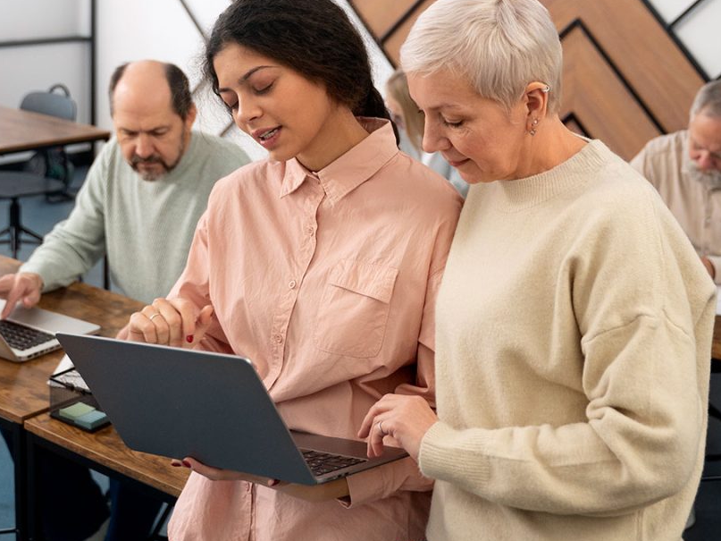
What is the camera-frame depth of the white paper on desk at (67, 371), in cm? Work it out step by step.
Opposite edges: (65, 355), (89, 393)
Actual size across the line of sight ≈ 8.5 cm
Size in pixels = √((89 - 65)² + (393 - 355)²) = 45 px
Focal length ≈ 1130 px
Depth = focal length · actual size / size in pixels = 1130 · 8.5 / 45 = 213.4 cm
